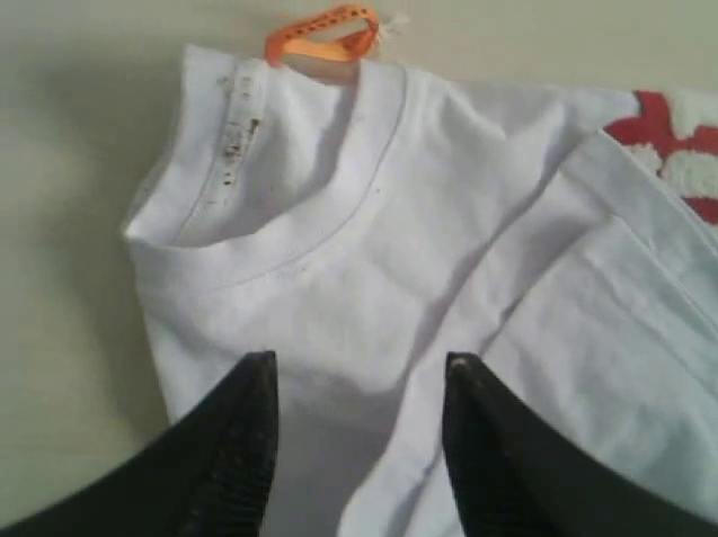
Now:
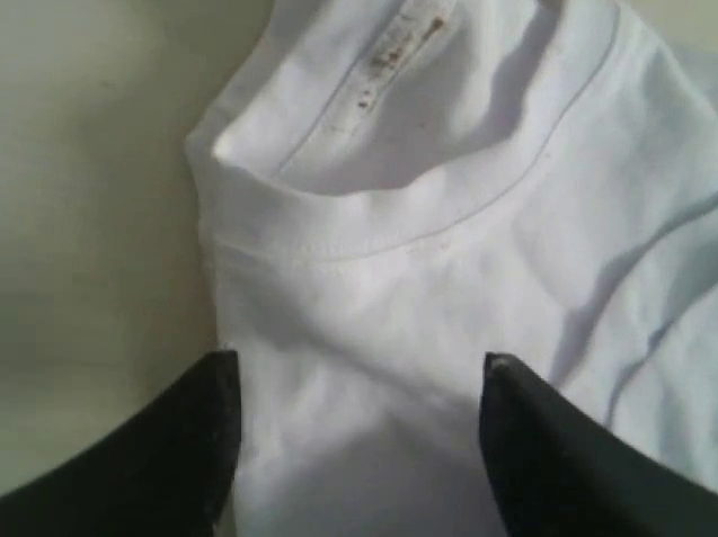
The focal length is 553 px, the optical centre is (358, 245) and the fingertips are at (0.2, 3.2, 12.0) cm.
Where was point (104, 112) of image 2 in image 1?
[65, 221]
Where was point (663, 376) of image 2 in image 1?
[517, 342]
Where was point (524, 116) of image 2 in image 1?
[338, 170]
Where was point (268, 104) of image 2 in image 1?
[162, 195]
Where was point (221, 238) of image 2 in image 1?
[140, 289]
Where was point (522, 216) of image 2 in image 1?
[370, 238]
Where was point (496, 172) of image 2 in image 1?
[329, 211]
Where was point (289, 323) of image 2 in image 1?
[196, 339]
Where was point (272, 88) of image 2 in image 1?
[163, 184]
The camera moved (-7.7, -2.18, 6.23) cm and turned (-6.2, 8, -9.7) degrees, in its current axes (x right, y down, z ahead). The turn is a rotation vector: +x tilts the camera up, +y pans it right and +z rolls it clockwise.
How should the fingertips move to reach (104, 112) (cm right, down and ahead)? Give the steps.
In image 1: (65, 221)
Lens distortion: small
Corrected for the turn = (65, 221) rotated by (6.2, -8, 9.7) degrees = (-33, 94)
Parallax in x = -33 - 104 = -137 px
Pixels from centre = -33 - 358 = -391 px
Depth = (focal length * move right - pixels from centre * move ahead) / parallax = (553 * (-7.7) - (-391) * 6.23) / (-137) = (-4258.1 - (-2435.93)) / (-137) = -1822.17 / (-137) = 13.3 cm
Right of the camera = (x - centre x) * depth / focal length = (104 - 358) * 13.3 / 553 = -6.1 cm
Down from the camera = (y - centre y) * depth / focal length = (112 - 245) * 13.3 / 553 = -3.2 cm
Offset = (right, down, depth) - fingertips = (-6.1, -3.2, 13.3) - (0.2, 3.2, 12.0) = (-6.3, -6.4, 1.3) cm
Would closing now pinch that exact spot? no
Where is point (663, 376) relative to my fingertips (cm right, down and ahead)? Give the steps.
In image 1: (517, 342)
Lens distortion: small
Corrected for the turn = (517, 342) rotated by (6.2, -8, 9.7) degrees = (422, 297)
Parallax in x = 422 - 663 = -241 px
Pixels from centre = 422 - 358 = 64 px
Depth = (focal length * move right - pixels from centre * move ahead) / parallax = (553 * (-7.7) - 64 * 6.23) / (-241) = (-4258.1 - 398.72) / (-241) = -4656.82 / (-241) = 19.3 cm
Right of the camera ~ 10.5 cm
Down from the camera ~ 4.5 cm
Offset = (right, down, depth) - fingertips = (10.5, 4.5, 19.3) - (0.2, 3.2, 12.0) = (10.3, 1.3, 7.3) cm
Would closing now pinch that exact spot? no
